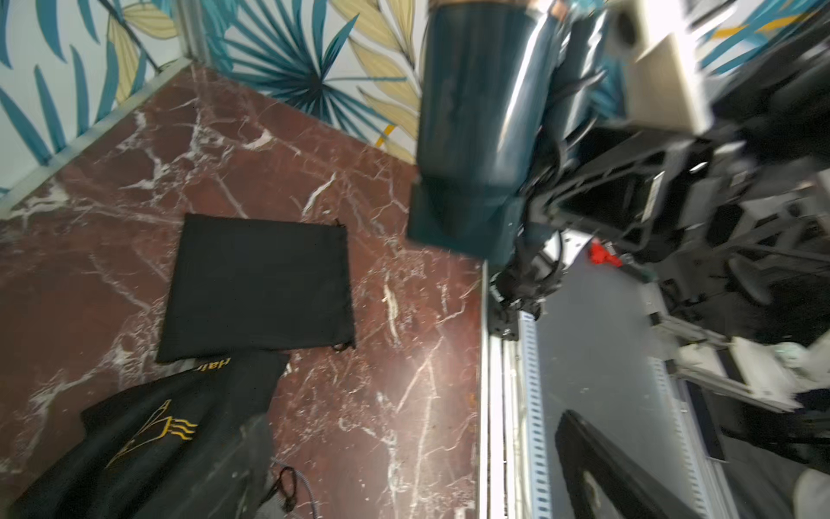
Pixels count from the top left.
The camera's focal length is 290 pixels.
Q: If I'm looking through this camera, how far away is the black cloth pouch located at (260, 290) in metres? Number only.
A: 0.446
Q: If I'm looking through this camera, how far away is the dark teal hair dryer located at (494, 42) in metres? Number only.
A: 0.126
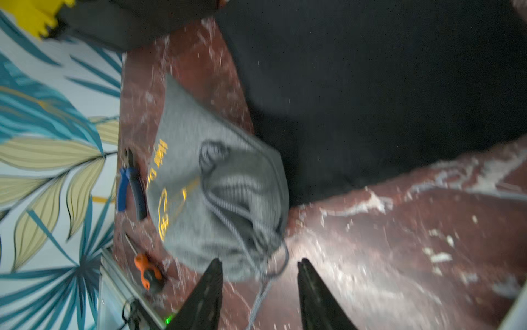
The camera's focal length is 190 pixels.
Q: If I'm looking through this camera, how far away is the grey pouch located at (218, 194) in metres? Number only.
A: 0.152
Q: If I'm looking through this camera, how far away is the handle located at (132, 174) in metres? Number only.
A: 0.401
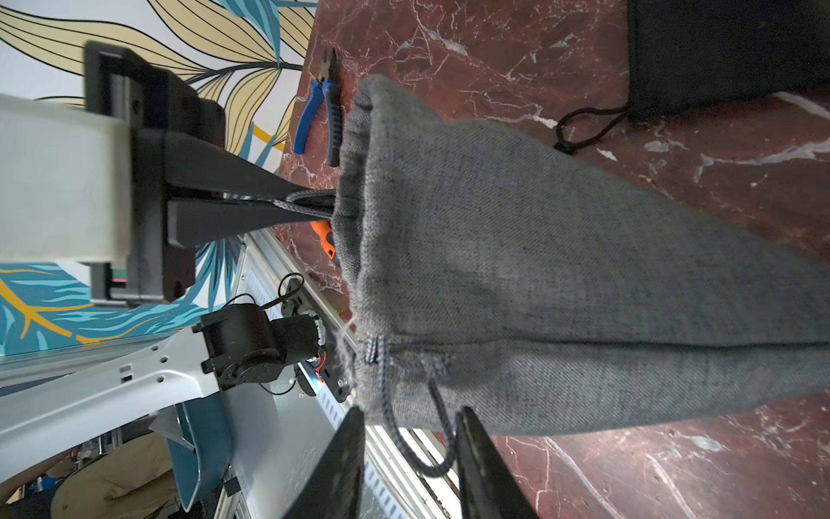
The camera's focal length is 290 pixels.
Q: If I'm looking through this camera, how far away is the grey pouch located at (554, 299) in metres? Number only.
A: 0.116
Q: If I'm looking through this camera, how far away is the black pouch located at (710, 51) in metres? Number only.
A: 0.170
